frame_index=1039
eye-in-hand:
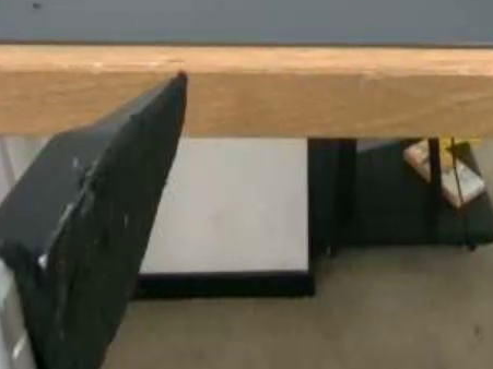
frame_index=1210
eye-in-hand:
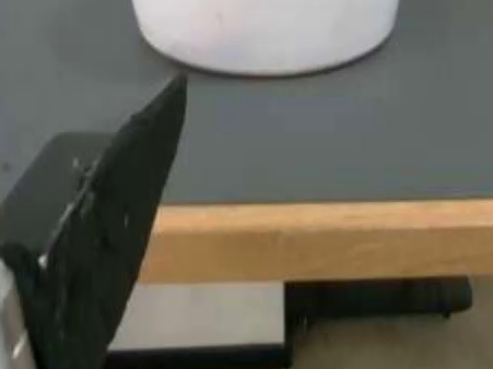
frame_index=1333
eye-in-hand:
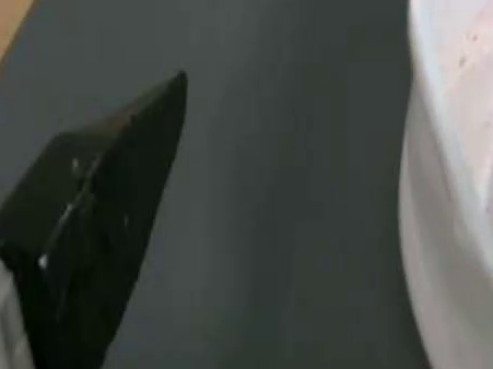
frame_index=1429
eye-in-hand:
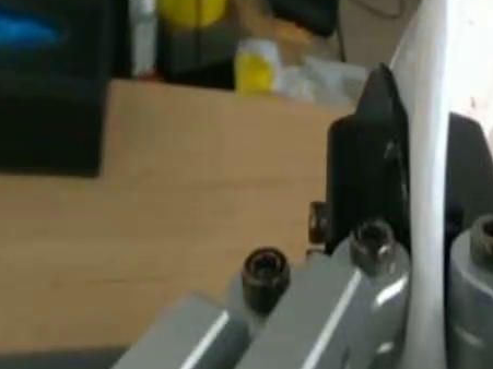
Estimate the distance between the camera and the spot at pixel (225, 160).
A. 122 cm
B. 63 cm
B

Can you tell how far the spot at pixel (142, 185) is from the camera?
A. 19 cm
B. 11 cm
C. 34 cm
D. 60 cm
D

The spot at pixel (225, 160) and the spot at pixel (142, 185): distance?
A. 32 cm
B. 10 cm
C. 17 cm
B

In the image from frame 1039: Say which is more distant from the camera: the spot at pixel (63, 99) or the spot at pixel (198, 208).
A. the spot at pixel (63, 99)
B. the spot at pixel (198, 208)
B

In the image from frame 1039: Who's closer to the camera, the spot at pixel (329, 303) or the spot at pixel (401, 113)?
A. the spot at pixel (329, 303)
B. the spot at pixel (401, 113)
B

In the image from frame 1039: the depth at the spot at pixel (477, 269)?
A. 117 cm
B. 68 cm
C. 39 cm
A

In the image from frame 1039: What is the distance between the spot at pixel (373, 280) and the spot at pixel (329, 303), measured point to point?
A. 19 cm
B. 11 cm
B

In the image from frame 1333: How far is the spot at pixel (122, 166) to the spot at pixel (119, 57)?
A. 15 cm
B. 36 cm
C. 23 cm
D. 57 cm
A

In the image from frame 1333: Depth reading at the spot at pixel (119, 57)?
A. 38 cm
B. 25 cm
B

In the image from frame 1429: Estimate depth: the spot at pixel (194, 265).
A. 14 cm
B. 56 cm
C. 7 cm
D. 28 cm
B

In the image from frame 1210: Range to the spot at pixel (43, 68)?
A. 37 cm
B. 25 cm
A

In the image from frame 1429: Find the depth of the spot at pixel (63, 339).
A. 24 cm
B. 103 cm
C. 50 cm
C

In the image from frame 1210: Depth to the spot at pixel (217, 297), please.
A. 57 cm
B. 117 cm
B

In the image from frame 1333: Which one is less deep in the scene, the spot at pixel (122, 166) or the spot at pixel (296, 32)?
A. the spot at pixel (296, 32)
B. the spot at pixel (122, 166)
B

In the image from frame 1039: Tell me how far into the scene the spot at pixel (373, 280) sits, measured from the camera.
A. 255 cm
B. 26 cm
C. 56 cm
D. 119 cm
D

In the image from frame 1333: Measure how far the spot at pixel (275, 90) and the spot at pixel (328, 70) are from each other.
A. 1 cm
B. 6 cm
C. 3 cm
C

